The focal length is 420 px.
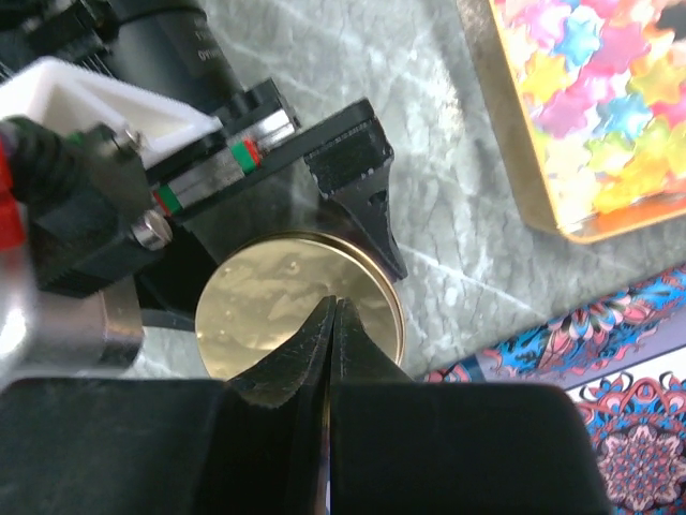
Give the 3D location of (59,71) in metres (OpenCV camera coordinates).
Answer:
(-0.048, -0.030, 0.069)

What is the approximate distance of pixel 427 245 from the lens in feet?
0.724

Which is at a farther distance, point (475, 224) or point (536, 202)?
point (475, 224)

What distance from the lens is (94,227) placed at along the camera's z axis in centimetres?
6.4

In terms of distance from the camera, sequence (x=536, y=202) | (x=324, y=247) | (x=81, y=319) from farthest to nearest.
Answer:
(x=536, y=202) > (x=324, y=247) > (x=81, y=319)

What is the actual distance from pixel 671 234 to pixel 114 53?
249 millimetres

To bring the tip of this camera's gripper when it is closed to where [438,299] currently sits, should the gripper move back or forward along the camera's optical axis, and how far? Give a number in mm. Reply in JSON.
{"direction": "forward", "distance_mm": 76}

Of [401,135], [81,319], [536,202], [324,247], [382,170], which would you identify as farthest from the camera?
[401,135]

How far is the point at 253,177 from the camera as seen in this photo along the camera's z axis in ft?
0.363

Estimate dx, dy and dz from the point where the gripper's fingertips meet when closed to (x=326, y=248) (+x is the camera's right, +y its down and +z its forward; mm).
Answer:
(-4, -21, 6)

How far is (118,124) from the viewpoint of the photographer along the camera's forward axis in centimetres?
8.2

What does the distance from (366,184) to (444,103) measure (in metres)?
0.103

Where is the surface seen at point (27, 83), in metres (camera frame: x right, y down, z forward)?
(-0.051, -0.027, 0.065)

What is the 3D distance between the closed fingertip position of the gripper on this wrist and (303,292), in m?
0.017

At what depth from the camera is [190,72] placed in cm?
12.5

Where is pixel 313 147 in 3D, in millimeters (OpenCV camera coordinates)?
(-10, -27, 106)

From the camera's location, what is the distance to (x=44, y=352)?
60 mm

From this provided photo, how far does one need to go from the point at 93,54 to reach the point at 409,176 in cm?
14.3

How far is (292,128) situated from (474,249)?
13.7 centimetres

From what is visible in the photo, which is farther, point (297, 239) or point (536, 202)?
point (536, 202)

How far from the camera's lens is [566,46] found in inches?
7.49

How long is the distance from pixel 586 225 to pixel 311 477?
180mm

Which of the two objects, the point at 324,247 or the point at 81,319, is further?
the point at 324,247

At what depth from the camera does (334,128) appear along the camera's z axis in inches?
4.10

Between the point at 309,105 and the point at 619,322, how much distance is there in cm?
18.5

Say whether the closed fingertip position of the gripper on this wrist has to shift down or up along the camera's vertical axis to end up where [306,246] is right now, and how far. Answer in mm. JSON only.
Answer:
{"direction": "up", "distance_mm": 22}

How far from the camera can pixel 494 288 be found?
221 mm
